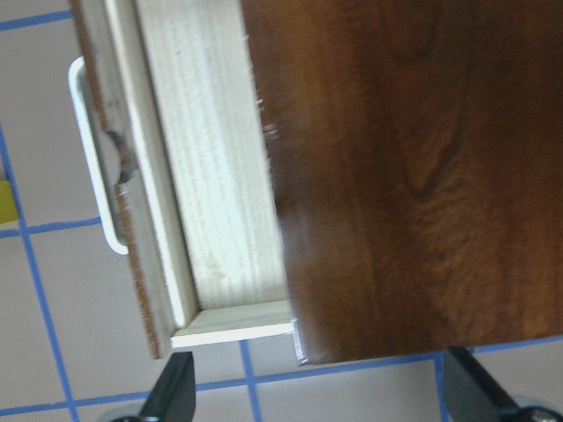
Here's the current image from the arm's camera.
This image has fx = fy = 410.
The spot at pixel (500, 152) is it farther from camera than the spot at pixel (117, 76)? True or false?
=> false
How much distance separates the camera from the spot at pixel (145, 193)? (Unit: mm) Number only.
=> 326
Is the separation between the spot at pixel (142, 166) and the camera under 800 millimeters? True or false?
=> true
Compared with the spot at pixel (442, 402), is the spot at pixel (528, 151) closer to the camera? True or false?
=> true
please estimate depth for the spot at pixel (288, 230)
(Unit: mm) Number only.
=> 281
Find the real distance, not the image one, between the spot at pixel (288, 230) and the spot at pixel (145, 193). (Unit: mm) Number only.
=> 126
